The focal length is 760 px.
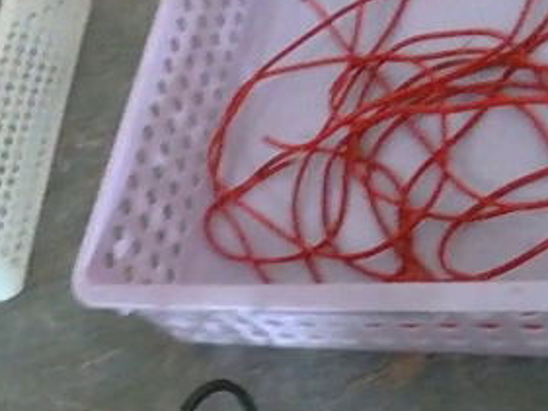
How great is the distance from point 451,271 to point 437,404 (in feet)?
0.19

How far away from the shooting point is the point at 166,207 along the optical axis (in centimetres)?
39.8

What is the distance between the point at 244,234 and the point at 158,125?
74 mm

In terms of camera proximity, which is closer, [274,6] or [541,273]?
[541,273]

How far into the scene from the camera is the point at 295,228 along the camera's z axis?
39.8cm

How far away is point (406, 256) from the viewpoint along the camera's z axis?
36.2 cm

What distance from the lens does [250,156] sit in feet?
1.44

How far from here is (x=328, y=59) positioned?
1.443 ft

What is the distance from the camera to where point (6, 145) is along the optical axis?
45.2cm

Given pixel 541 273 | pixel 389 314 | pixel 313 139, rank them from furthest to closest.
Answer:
1. pixel 313 139
2. pixel 541 273
3. pixel 389 314

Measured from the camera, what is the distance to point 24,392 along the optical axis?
42.6 centimetres

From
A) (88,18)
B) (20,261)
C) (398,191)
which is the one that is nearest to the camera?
(398,191)

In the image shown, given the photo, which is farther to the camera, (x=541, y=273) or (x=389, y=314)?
(x=541, y=273)

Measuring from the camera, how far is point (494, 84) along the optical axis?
391 millimetres

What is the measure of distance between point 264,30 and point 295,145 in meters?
0.10

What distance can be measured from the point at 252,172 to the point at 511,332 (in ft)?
0.59

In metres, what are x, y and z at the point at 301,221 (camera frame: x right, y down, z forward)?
(0.013, 0.009, 0.402)

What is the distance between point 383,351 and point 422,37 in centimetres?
17.5

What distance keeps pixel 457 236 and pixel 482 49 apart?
103mm

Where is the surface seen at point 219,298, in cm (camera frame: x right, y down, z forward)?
(-2.2, 3.7, 29.8)

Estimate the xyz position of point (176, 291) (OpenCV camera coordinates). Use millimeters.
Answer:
(-40, 35, 310)

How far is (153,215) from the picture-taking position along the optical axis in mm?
387

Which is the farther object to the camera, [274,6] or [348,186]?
[274,6]
